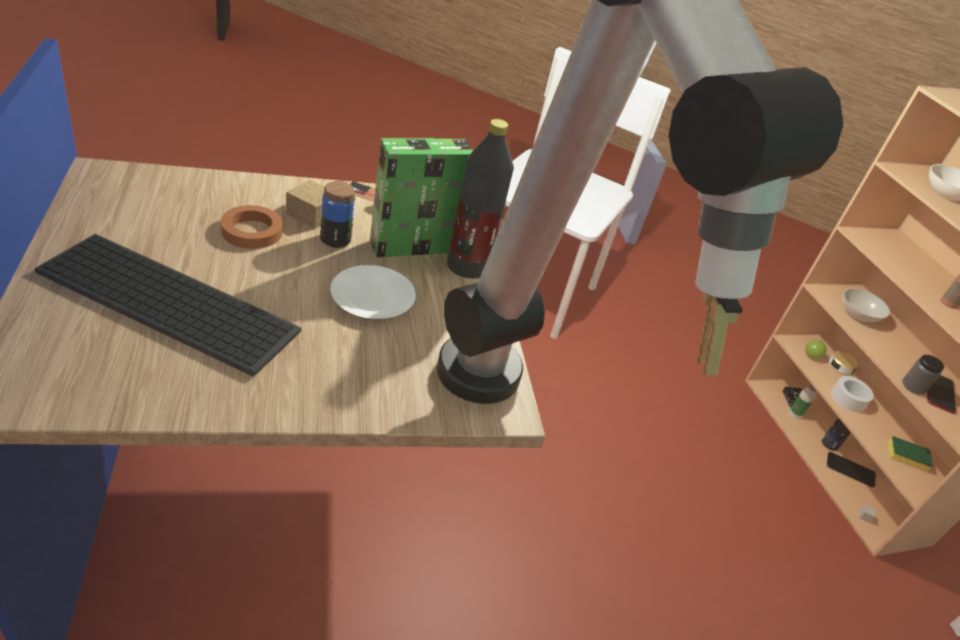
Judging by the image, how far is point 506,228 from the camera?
3.352 ft

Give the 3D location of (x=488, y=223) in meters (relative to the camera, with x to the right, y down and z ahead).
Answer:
(0.016, -0.180, 1.383)

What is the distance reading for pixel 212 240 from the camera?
4.599 feet

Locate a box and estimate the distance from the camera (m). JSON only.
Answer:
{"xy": [305, 203], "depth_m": 1.467}

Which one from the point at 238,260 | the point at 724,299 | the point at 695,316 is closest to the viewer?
the point at 724,299

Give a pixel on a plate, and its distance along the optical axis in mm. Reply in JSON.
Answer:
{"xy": [373, 291], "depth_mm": 1370}

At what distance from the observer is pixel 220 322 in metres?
1.215

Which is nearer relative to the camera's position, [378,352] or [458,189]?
[378,352]

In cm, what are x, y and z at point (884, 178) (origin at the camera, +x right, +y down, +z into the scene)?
(120.4, -42.1, 220.9)

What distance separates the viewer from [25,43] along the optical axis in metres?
3.683

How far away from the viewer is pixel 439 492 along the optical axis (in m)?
2.102

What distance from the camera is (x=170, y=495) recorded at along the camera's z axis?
193.5 cm

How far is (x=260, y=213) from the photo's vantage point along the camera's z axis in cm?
146.2

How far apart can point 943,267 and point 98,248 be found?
2.253 meters

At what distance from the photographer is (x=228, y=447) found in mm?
2083

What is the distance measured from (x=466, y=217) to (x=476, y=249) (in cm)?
6.9

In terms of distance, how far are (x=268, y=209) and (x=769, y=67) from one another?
104.0cm

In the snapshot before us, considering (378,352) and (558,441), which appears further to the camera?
(558,441)

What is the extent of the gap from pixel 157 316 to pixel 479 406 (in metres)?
0.540
